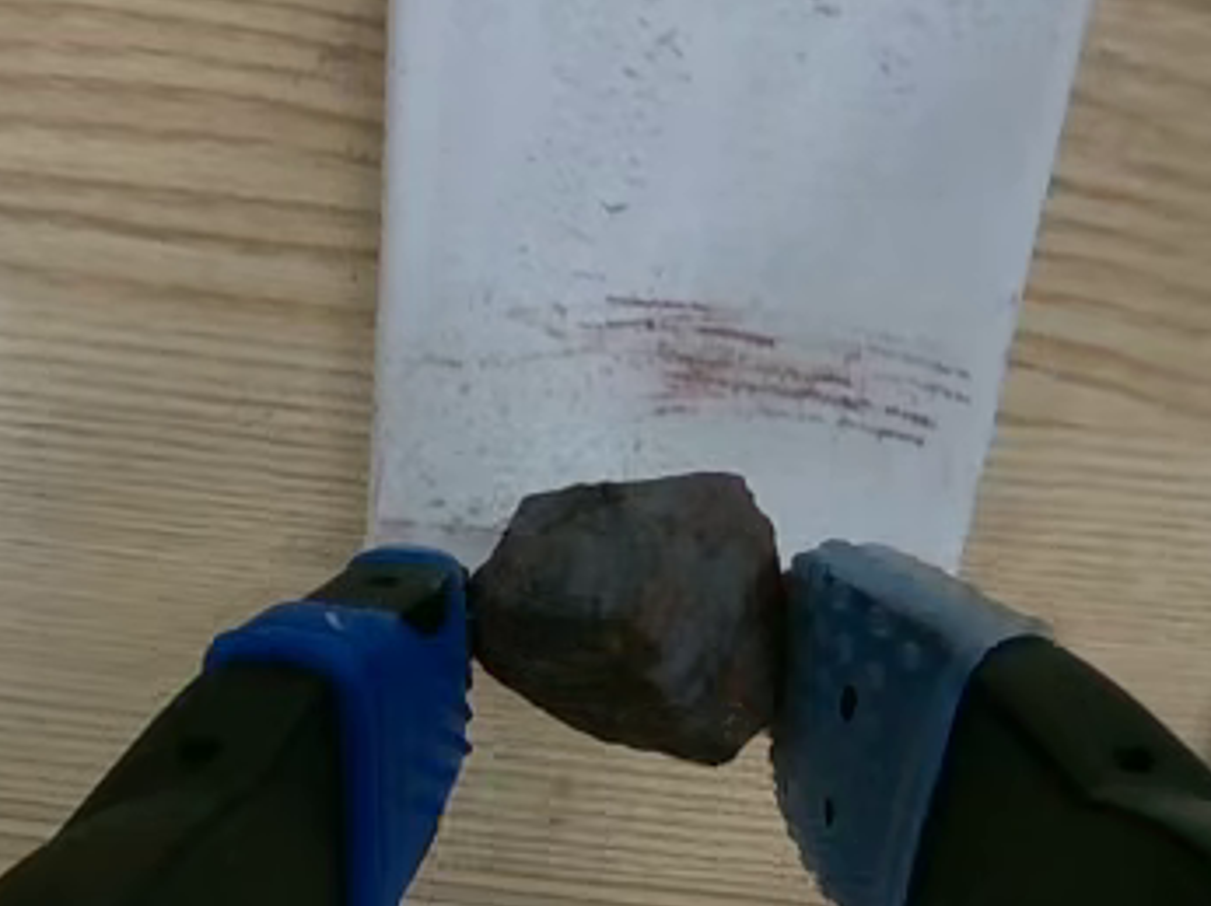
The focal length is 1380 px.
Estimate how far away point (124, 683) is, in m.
0.17
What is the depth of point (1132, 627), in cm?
15.8
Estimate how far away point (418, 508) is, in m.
0.14
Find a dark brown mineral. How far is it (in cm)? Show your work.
Position in the image: (628, 592)
Opposite edges: (474, 617), (782, 617)
Apparent size = 782 - 474 = 308 px
Actual size ≈ 3.2 cm
Distance = focal length × actual size / apparent size = 1380 × 3.2 / 308 = 14.3 cm
